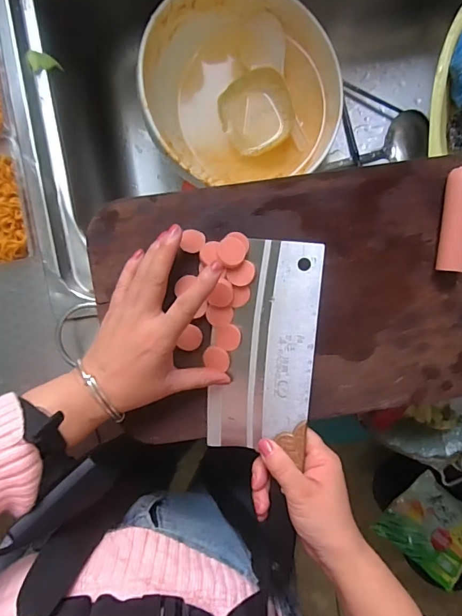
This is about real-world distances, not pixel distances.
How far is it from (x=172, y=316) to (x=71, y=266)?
5.67 inches

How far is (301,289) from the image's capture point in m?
0.359

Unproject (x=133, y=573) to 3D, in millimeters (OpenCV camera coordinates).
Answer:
(-68, 186, 301)

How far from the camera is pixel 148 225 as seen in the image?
0.370 meters

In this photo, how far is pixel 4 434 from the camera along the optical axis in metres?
0.283

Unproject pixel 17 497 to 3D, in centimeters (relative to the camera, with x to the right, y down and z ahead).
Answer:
(-14.1, 12.5, 28.5)

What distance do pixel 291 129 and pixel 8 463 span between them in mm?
479

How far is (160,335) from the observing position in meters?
0.325

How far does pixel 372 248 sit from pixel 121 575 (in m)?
0.321

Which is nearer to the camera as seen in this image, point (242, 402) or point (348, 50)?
point (242, 402)

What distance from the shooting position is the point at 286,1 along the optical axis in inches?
20.45

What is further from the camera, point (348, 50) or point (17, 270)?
point (348, 50)

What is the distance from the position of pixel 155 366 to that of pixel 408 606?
0.257 meters

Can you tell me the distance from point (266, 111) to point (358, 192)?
9.58 inches

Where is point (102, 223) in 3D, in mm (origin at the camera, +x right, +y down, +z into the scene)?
(-109, -71, 365)

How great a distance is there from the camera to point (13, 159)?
0.391m

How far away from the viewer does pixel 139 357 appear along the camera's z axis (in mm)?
327

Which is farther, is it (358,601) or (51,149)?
(51,149)

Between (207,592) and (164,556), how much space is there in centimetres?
3.9

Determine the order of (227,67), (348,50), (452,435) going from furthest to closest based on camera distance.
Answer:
(227,67) → (348,50) → (452,435)

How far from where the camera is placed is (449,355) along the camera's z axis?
0.385 metres

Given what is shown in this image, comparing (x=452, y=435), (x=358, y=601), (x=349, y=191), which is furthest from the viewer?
(x=452, y=435)

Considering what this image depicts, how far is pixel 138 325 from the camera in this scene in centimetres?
33.2
